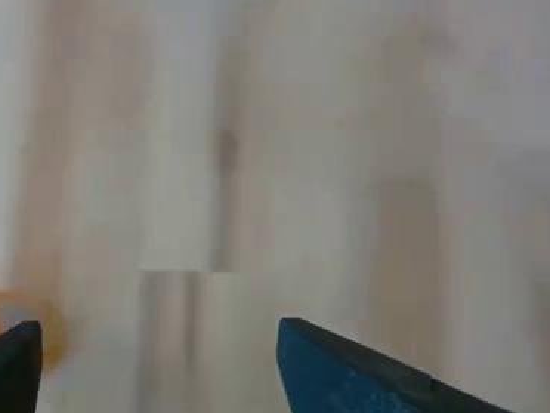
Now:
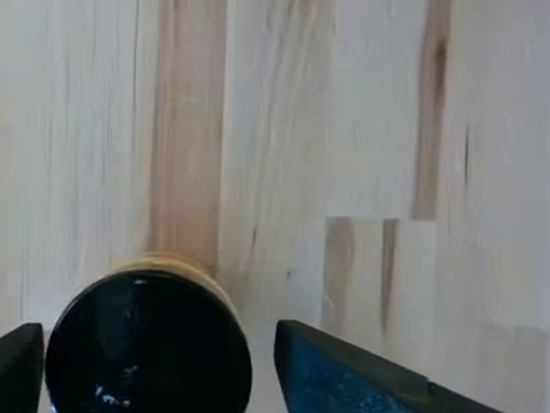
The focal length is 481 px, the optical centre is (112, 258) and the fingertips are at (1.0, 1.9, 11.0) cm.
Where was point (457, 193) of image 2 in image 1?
[246, 249]
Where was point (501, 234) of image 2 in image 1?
[284, 283]
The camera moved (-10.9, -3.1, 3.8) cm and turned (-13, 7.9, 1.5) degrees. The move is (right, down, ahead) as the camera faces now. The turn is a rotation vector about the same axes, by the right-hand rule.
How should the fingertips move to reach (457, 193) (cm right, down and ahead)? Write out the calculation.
Match in image 1: (246, 249)
Lens distortion: small
With the camera's turn undone = (246, 249) rotated by (13, -7.9, -1.5) degrees = (178, 136)
Disparity in x = 178 − 457 = -279 px
Pixels from centre = 178 − 112 = 66 px
Depth = (focal length × move right − pixels from centre × move ahead) / disparity = (481 × (-10.9) − 66 × 3.8) / (-279) = (-5242.9 − 250.8) / (-279) = -5493.7 / (-279) = 19.7 cm
Right of the camera ≈ 14.3 cm
Down from the camera ≈ -2.7 cm
From the fingertips = (right, down, depth) − fingertips = (14.3, -2.7, 19.7) − (1.0, 1.9, 11.0) = (13.3, -4.6, 8.7) cm
If I closed now, would that point be between the fingertips? no
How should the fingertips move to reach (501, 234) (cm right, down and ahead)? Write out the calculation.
Match in image 1: (284, 283)
Lens distortion: small
With the camera's turn undone = (284, 283) rotated by (13, -7.9, -1.5) degrees = (213, 170)
Disparity in x = 213 − 501 = -288 px
Pixels from centre = 213 − 112 = 101 px
Depth = (focal length × move right − pixels from centre × move ahead) / disparity = (481 × (-10.9) − 101 × 3.8) / (-288) = (-5242.9 − 383.8) / (-288) = -5626.7 / (-288) = 19.5 cm
Right of the camera ≈ 16.0 cm
Down from the camera ≈ -1.0 cm
From the fingertips = (right, down, depth) − fingertips = (16.0, -1.0, 19.5) − (1.0, 1.9, 11.0) = (15.0, -2.9, 8.5) cm
If I closed now, would that point be between the fingertips? no
